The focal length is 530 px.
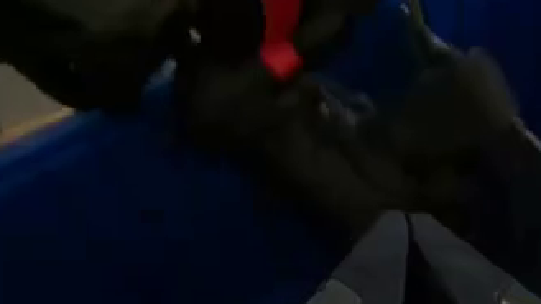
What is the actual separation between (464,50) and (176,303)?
0.255 metres

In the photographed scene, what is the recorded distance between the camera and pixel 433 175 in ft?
0.699

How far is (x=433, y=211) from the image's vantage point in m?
0.211

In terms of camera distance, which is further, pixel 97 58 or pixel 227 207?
pixel 227 207

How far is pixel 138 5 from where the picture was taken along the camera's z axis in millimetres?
226

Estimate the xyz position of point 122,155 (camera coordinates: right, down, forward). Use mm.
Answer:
(-75, 2, 290)

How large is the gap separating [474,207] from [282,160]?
0.085m

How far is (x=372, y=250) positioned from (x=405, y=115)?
145 millimetres

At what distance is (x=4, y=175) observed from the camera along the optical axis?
279mm

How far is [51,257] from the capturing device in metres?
0.299

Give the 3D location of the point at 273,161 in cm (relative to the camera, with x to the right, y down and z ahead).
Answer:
(0.3, 0.4, 23.3)

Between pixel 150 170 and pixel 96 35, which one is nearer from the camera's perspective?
pixel 96 35

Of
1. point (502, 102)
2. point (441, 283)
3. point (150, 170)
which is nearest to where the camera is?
point (441, 283)

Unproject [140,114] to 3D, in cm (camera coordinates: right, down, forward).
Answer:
(-6.4, -1.9, 28.3)

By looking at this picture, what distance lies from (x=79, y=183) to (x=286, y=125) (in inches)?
4.83

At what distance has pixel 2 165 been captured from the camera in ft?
0.915

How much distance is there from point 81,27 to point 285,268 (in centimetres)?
21.7

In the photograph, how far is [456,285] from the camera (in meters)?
0.069

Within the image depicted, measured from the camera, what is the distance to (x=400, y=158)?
0.719 feet

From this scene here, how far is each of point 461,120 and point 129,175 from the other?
17.9 cm

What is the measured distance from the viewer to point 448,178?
211mm

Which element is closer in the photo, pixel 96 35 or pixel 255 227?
pixel 96 35

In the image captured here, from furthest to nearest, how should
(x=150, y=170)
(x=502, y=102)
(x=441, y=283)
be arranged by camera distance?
(x=150, y=170)
(x=502, y=102)
(x=441, y=283)
